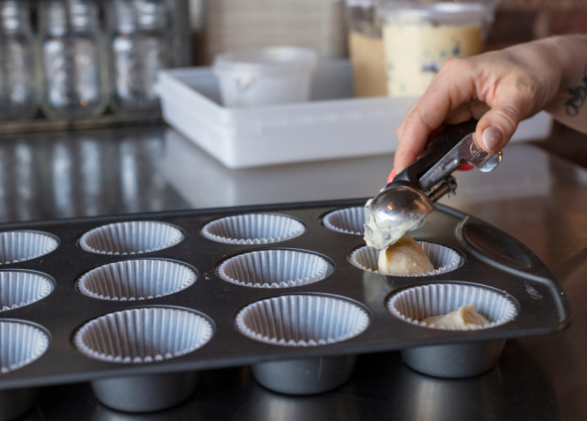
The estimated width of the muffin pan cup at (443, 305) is 0.073 meters.
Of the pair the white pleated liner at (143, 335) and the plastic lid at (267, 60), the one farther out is the plastic lid.
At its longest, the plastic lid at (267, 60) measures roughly 0.101 meters.
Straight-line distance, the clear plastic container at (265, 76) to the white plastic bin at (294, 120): 0.063 meters.
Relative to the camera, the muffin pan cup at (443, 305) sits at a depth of 0.610 meters.
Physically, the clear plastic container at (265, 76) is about 0.091 meters in length.
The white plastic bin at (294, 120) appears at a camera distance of 0.877 meters.
